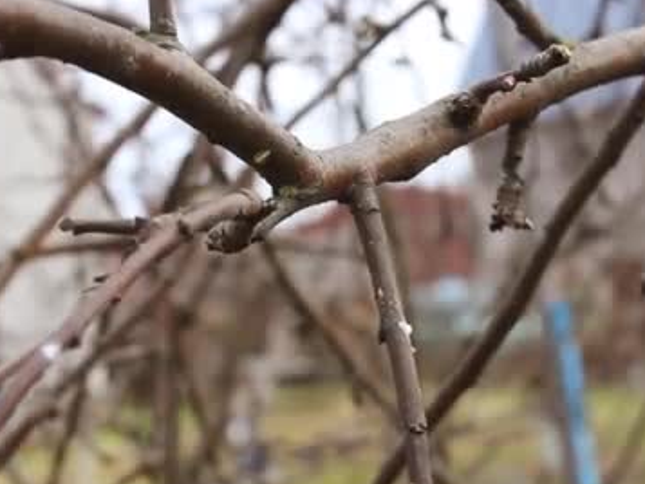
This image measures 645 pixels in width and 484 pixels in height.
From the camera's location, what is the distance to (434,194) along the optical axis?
400 cm

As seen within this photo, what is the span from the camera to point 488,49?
3047mm

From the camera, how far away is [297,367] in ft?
26.3

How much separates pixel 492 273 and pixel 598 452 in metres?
1.41

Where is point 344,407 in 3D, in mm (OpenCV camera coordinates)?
(112, 851, 7711)

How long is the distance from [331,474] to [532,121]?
5952mm

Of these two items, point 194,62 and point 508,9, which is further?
point 508,9

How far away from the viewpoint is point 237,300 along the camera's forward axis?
4287 millimetres

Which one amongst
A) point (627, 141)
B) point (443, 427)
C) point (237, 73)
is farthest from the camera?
point (443, 427)

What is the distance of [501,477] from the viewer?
19.7 feet

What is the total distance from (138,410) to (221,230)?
3.19 meters

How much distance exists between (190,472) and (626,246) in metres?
2.78

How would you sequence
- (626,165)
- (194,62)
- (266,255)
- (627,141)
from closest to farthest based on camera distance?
1. (194,62)
2. (627,141)
3. (266,255)
4. (626,165)

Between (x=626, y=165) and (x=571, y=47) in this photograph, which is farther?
(x=626, y=165)

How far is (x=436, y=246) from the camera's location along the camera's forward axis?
15.9 feet

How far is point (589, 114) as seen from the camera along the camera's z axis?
3.55 m

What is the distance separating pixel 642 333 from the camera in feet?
15.1

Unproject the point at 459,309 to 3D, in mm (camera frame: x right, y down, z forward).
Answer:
(498, 246, 5442)

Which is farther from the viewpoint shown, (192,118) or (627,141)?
(627,141)

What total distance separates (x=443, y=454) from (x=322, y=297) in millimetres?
1551

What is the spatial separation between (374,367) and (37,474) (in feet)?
17.2

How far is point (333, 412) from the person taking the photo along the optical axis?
7410mm

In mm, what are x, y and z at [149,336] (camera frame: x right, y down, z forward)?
(-282, 154, 2440)
